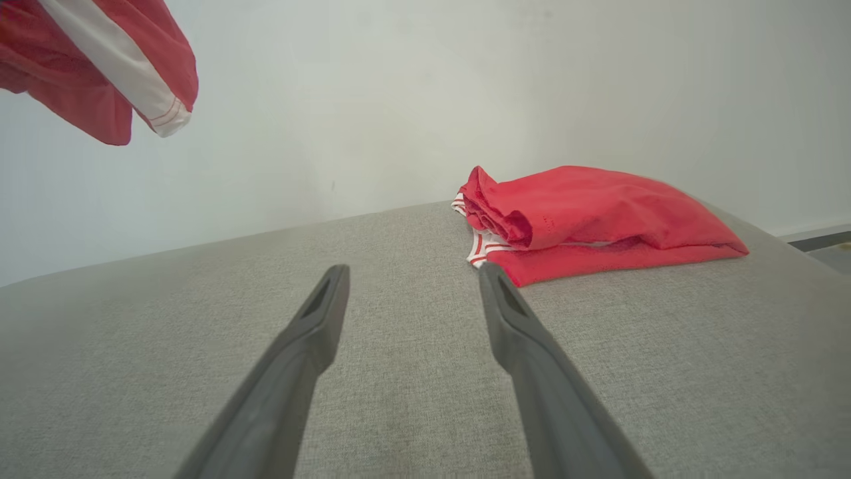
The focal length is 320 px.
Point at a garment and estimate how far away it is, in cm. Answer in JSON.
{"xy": [574, 220], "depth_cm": 23.2}
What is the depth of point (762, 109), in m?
0.544
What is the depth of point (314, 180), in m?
0.566
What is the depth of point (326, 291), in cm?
9.6
